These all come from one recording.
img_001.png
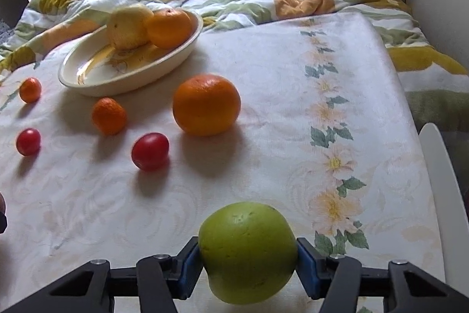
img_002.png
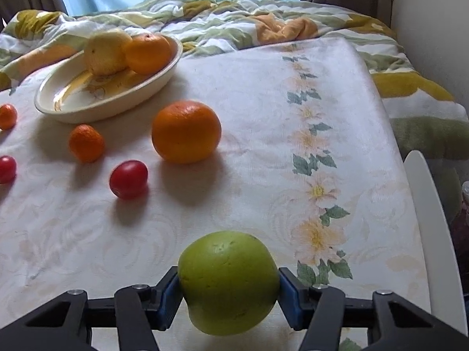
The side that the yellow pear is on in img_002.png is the left.
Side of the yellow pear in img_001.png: left.
